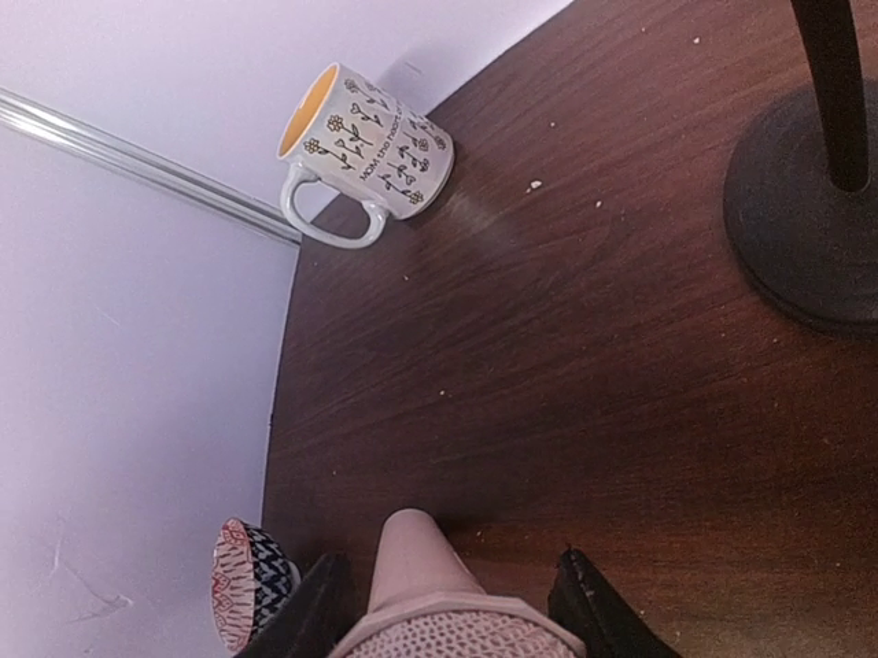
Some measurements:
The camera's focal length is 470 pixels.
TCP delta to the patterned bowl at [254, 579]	0.14 metres to the left, 0.19 metres down and 0.12 metres forward
